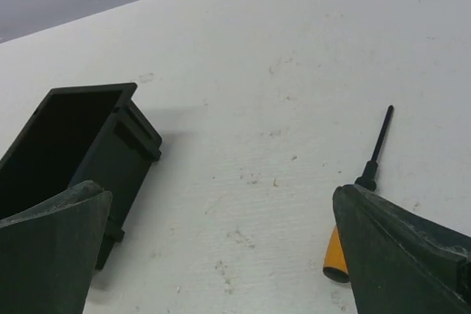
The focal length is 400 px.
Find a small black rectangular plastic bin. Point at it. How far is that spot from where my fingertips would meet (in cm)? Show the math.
Where the fingertips would meet: at (218, 192), depth ≈ 14.9 cm
Small black rectangular plastic bin: at (121, 158), depth ≈ 35.5 cm
Ahead = object depth − fingertip depth = 35.5 − 14.9 = 20.6 cm
Right of the fingertips ≈ -9.2 cm
Down from the fingertips ≈ -0.5 cm
Total distance = √(ahead² + right² + down²) = √(20.6² + (-9.2)² + (-0.5)²) = 22.6 cm
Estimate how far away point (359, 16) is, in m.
0.423
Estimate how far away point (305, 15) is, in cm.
45.9
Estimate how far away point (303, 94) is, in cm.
38.5
